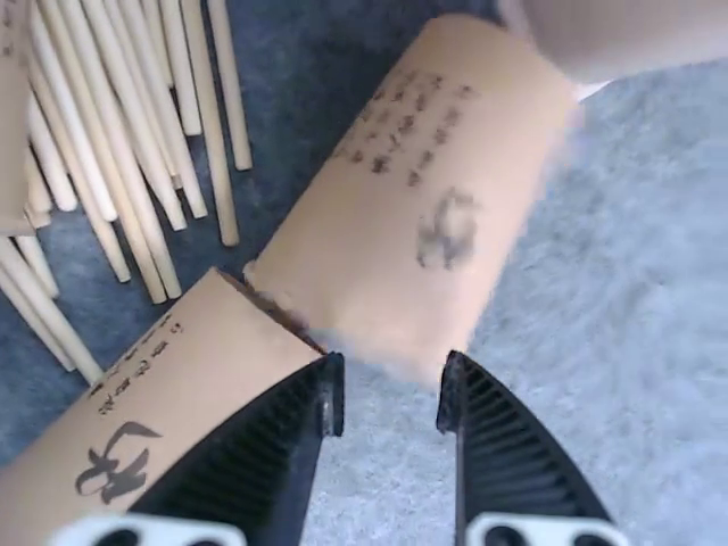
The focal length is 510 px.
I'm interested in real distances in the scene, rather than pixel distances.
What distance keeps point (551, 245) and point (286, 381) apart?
13.0 centimetres

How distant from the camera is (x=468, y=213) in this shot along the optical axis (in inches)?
5.36

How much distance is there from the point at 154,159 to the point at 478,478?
0.136m

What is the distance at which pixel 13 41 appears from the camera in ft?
0.383

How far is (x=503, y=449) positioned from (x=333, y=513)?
0.139 meters

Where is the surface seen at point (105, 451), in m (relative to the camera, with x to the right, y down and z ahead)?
(-0.070, 0.046, 0.133)

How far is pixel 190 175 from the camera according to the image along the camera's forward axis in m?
0.166

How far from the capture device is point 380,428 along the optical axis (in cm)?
20.7

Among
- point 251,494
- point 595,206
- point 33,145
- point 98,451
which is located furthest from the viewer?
point 595,206

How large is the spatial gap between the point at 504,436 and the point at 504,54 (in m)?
0.101

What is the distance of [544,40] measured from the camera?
0.172 meters

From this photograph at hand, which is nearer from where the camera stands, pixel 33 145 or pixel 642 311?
pixel 33 145

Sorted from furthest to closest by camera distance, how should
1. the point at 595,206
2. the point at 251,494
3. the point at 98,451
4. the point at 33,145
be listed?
the point at 595,206
the point at 33,145
the point at 98,451
the point at 251,494

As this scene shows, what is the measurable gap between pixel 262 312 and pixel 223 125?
71 mm

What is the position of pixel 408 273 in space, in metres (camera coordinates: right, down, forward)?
(0.008, 0.000, 0.134)

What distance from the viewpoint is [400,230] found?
0.134 metres

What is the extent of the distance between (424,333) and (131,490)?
0.084 m

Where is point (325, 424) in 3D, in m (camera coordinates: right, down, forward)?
(-0.012, 0.035, 0.119)

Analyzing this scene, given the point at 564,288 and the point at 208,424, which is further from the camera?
the point at 564,288

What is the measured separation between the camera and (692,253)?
0.216 m

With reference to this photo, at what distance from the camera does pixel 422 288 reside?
0.135 metres

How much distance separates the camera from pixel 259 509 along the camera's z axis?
0.083 m

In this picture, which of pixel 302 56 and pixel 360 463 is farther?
pixel 360 463
